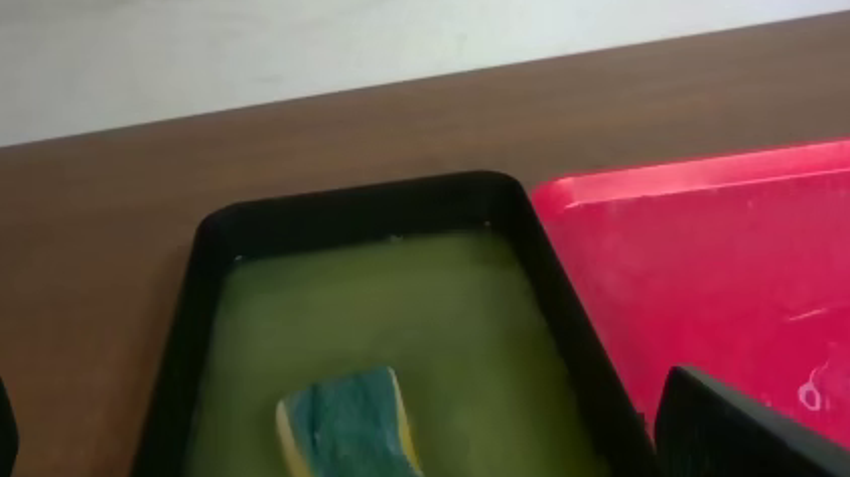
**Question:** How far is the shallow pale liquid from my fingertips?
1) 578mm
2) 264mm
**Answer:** 2)

